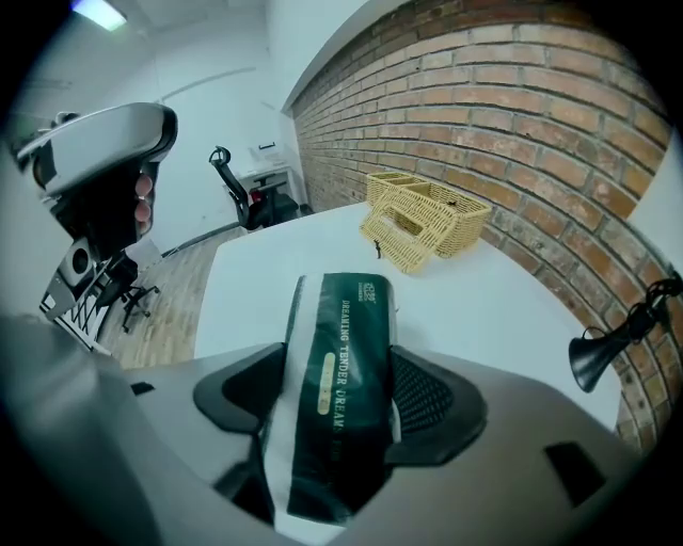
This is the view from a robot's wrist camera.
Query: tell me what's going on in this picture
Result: a gripper is holding a dark green pack over a white table with a woven basket on it, next to a brick wall.
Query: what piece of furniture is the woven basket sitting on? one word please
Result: table
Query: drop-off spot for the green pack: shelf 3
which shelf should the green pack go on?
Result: shelf 3
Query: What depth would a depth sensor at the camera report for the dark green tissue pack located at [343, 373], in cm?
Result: 7.4 cm
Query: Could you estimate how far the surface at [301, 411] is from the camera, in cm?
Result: 6.5 cm
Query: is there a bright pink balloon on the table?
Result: no, there's no balloon on the table.
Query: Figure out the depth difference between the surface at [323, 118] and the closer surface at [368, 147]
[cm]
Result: 26.4 cm
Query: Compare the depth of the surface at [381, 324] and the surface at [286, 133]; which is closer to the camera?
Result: The surface at [381, 324]
